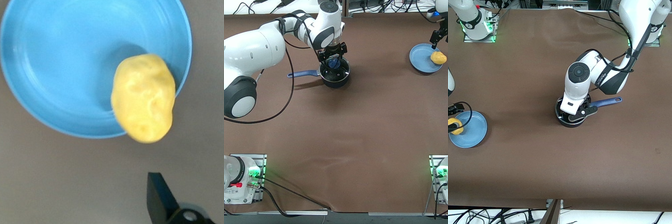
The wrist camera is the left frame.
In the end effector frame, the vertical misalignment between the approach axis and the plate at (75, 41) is 0.091 m up.
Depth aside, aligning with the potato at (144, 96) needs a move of 0.063 m to the right and 0.037 m up.
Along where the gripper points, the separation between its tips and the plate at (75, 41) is 0.131 m.
